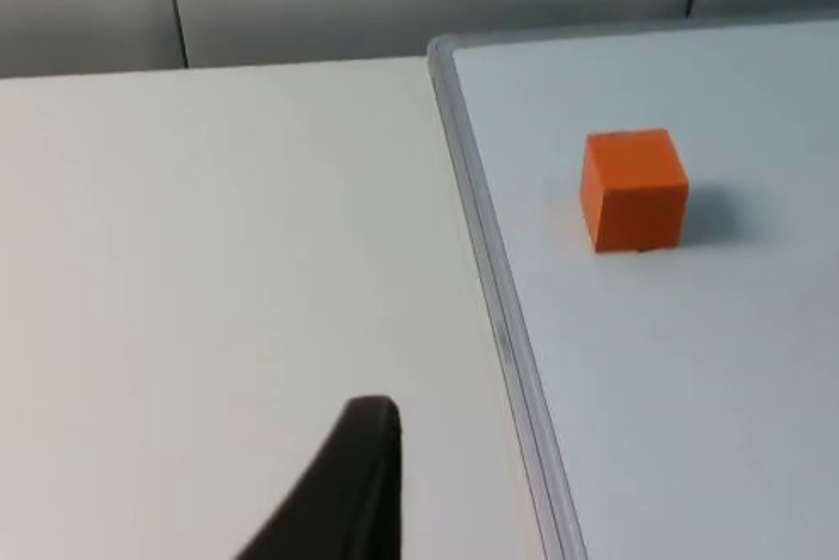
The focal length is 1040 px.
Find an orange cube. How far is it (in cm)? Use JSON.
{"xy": [633, 172], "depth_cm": 58.1}
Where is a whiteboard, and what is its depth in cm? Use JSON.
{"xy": [724, 394], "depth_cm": 53.7}
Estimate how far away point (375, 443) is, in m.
0.100
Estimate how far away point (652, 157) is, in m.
0.591
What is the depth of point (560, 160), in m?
0.674
